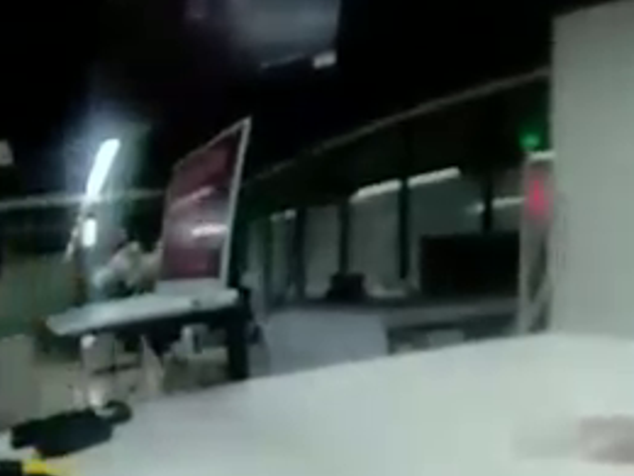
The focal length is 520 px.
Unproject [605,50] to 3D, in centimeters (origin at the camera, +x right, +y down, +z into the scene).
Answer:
(157.6, -123.6, 265.4)

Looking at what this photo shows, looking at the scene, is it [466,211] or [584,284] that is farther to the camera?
[466,211]

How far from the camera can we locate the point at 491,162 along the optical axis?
355.8 cm

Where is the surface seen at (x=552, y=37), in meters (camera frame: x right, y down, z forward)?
(1.383, -1.399, 3.016)

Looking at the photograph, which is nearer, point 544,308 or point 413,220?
point 544,308

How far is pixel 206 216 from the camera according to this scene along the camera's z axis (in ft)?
2.646

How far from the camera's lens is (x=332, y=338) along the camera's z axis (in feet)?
8.539

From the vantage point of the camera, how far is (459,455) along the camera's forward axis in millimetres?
398

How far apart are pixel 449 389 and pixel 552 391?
13.8 cm

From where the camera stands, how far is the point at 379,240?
4398 millimetres

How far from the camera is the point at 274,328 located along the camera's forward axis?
2972 mm

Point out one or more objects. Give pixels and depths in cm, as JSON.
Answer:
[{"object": "bag", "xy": [601, 435], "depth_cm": 39.6}]

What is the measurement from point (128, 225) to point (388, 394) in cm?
478.4

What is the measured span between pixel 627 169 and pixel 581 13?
1.171 metres

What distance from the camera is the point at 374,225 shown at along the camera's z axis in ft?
14.621

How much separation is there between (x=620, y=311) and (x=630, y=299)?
0.293 feet

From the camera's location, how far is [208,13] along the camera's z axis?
795mm

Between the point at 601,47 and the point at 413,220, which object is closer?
the point at 601,47
